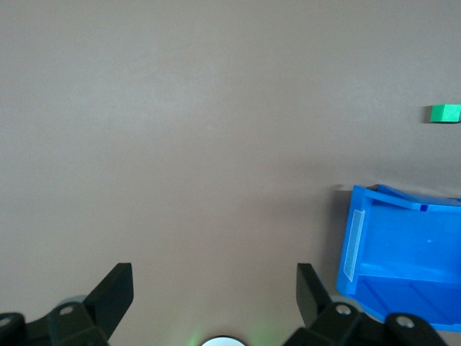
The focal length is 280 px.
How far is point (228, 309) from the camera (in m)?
0.686
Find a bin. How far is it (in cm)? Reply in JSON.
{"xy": [359, 246], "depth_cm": 57.1}
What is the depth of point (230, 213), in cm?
63.9
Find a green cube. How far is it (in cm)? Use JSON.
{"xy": [445, 114], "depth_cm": 54.6}
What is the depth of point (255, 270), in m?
0.665
